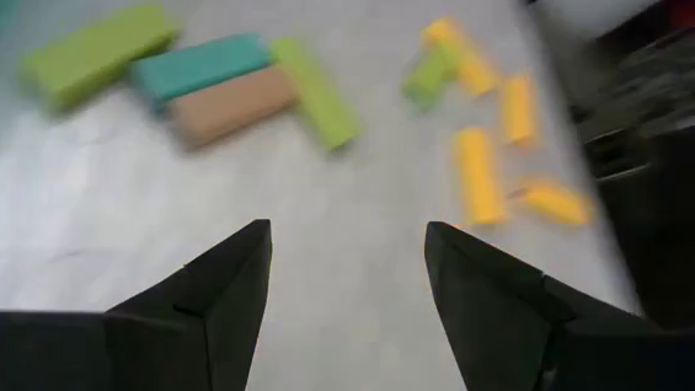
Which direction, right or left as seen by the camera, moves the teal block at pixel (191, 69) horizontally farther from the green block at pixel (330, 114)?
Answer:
left
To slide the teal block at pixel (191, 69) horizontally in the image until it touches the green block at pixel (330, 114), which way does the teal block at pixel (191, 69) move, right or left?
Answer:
right
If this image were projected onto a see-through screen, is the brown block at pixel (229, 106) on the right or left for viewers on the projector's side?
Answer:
left
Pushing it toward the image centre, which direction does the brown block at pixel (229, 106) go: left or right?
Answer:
right
